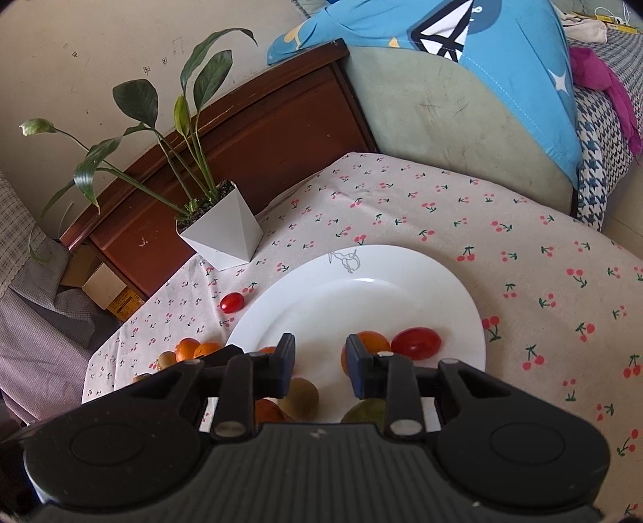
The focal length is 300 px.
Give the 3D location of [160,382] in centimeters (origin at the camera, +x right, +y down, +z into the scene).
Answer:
(-4.6, 3.3, 7.5)

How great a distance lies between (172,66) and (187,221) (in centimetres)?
55.1

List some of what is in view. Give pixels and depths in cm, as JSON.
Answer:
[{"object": "green fruit", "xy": [366, 410], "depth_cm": 14.5}, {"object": "plate", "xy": [402, 282], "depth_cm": 21.7}, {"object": "red tomato", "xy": [416, 343], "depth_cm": 16.5}, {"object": "brown fruit", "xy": [299, 396], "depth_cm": 17.4}]

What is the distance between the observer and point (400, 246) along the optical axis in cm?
25.6

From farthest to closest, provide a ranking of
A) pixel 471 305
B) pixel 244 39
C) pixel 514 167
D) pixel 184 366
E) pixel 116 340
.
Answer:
pixel 244 39 → pixel 116 340 → pixel 514 167 → pixel 471 305 → pixel 184 366

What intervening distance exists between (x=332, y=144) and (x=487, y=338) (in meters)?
0.370

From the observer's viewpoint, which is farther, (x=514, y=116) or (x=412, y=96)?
(x=412, y=96)

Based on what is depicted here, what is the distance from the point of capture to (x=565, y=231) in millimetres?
174

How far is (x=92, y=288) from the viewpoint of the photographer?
1.577 ft

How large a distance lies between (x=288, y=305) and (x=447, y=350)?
0.463 ft

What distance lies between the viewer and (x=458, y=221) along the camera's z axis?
24.0 centimetres

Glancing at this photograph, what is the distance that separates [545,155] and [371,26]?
24.7 centimetres

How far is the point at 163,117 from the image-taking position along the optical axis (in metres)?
0.625

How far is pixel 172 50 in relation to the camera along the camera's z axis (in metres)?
0.538

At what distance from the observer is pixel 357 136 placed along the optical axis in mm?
444

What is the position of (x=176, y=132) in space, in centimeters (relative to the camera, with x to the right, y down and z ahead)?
(-17.6, -17.2, 31.7)

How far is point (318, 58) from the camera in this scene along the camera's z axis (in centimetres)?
34.4

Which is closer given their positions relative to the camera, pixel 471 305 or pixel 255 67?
pixel 471 305
